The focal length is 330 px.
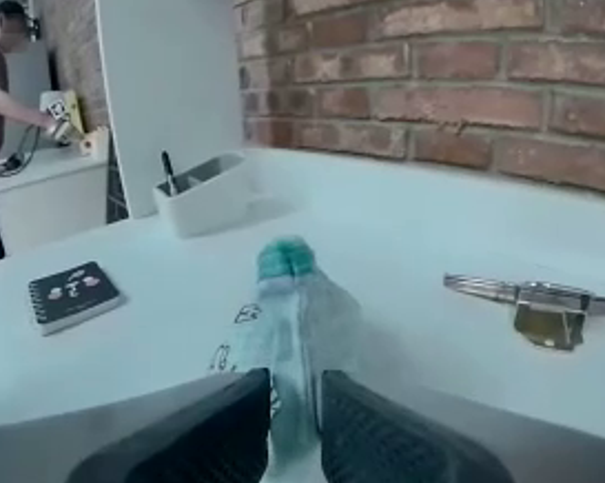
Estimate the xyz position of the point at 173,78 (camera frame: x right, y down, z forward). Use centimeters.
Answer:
(-20.8, -26.0, 47.9)

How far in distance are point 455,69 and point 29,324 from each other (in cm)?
55.5

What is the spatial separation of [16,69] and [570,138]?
285.0cm

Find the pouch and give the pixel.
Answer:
[291, 306]

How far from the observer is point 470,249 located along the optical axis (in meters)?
0.352

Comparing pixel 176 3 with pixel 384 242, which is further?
pixel 176 3

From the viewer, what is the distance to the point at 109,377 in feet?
0.693

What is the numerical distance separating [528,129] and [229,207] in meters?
0.398

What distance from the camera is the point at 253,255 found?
373 millimetres

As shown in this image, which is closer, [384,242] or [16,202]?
[384,242]

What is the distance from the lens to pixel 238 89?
0.572 m

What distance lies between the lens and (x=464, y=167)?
1.379ft

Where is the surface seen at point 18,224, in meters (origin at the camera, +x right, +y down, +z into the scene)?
(-1.025, -0.041, 0.990)

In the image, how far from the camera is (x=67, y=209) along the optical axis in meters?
1.095

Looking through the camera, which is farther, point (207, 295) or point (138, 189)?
point (138, 189)

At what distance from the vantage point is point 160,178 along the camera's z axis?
1.696ft

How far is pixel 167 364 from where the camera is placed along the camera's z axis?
22.5 cm

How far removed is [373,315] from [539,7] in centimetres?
38.7
